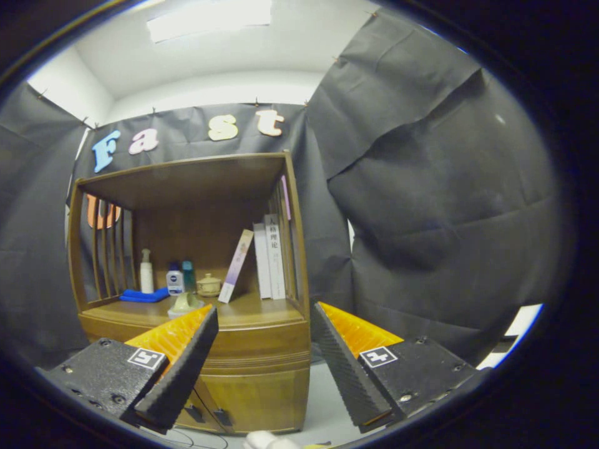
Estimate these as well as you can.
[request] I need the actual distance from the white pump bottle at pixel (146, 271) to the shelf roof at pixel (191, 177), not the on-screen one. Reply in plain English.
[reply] Straight line: 427 mm.
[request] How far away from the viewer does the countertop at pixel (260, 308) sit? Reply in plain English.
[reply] Somewhere near 435 mm.
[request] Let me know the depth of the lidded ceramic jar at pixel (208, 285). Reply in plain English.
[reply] The lidded ceramic jar at pixel (208, 285) sits about 559 mm away.
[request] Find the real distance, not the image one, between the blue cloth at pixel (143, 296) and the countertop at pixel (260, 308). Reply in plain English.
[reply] Just about 375 mm.
